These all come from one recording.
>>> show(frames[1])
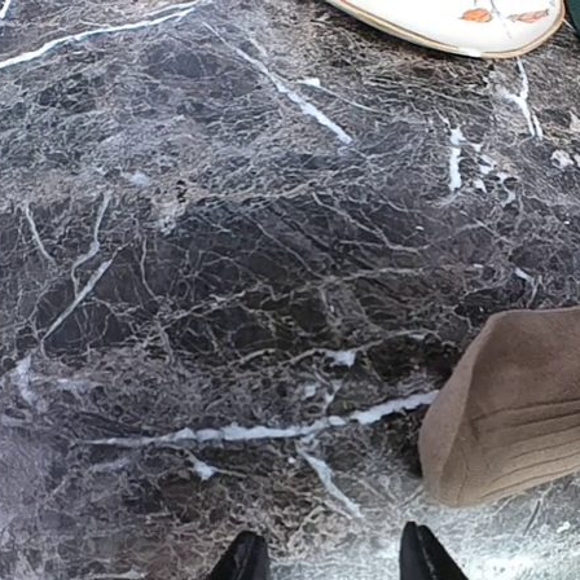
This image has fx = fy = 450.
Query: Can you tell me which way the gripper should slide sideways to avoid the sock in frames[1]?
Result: Left
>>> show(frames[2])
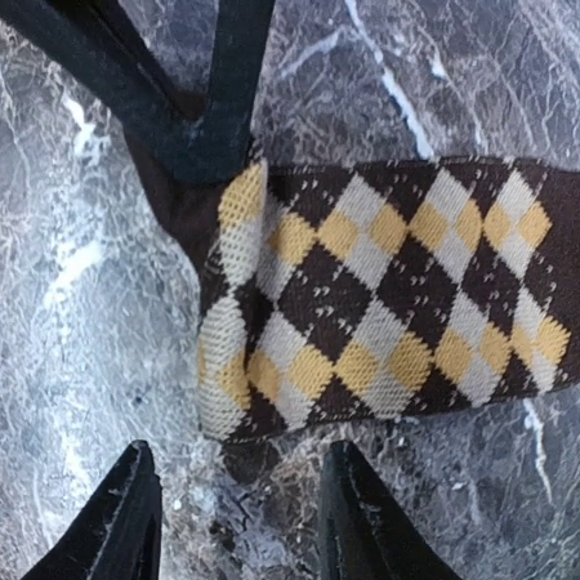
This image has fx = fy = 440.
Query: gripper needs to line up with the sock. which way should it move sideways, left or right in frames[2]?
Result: Right
